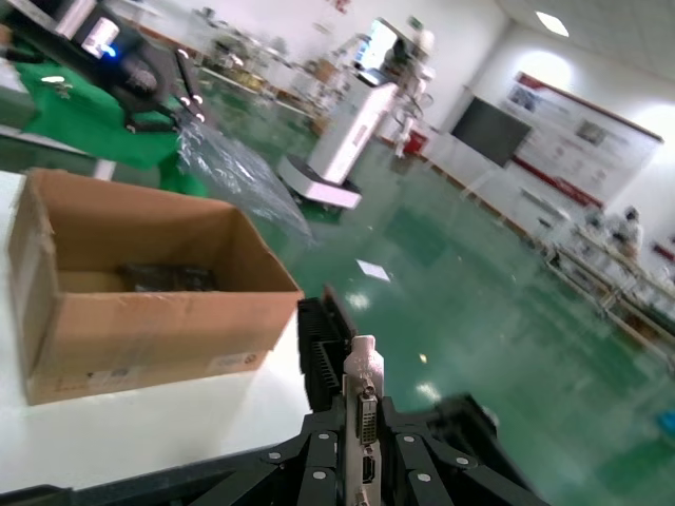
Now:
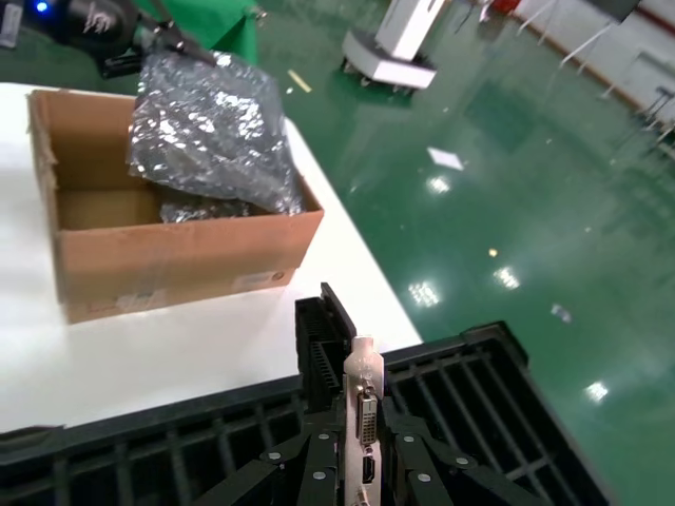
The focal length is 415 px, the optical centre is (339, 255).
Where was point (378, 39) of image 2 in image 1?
[309, 164]
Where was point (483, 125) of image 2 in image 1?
[403, 243]
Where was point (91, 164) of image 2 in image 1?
[66, 243]
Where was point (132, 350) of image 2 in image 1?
[99, 434]
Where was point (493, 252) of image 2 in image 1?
[423, 357]
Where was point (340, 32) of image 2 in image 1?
[273, 157]
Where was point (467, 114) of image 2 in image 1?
[388, 233]
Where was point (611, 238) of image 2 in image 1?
[521, 345]
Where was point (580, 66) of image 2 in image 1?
[477, 199]
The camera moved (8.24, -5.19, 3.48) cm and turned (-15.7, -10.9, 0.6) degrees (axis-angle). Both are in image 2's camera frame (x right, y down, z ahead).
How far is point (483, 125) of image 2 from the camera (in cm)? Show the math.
In image 1: (403, 243)
Lens distortion: small
Without the rotation = (403, 243) rotated by (15.7, 10.9, -0.6) degrees = (492, 120)
Shift in x = 492 - 483 = 9 px, too small to triangulate
Depth ≈ 361.9 cm
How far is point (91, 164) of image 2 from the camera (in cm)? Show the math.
In image 1: (66, 243)
Lens distortion: small
Without the rotation = (66, 243) rotated by (15.7, 10.9, -0.6) degrees = (158, 135)
Shift in x = 158 - 91 = 67 px
Pixels from centre = 158 - 339 = -181 px
Depth = (focal length × move right - pixels from centre × move ahead) / shift = (415 × 8.24 - (-181) × 3.48) / 67 = (3419.6 - (-629.88)) / 67 = 4049.48 / 67 = 60.4 cm
